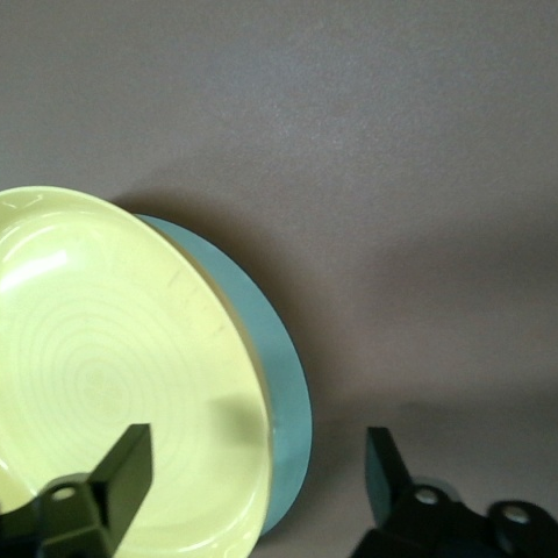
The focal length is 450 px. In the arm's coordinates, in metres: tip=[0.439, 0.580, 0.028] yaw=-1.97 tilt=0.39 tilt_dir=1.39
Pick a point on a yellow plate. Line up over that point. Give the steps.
Yellow plate: pixel (71, 328)
Spot straight below the gripper: (276, 427)
Error right in the image ~ -0.103 m
Error up in the image ~ 0.030 m
Image right, in the arm's axes = (cos(yaw), sin(yaw)) = (cos(-1.97), sin(-1.97)) = (-0.389, -0.921)
Image up, in the arm's axes = (-sin(yaw), cos(yaw)) = (0.921, -0.389)
Move = error right * image right + error up * image up = -0.103 * (-0.389, -0.921) + 0.030 * (0.921, -0.389) = (0.068, 0.083) m
Target = tip + move = (0.439, 0.580) + (0.068, 0.083) = (0.507, 0.663) m
Length of the move = sqrt(0.068**2 + 0.083**2) = 0.107 m
Lined up before moving (within 0.02 m)? 0.107 >= 0.02, so no
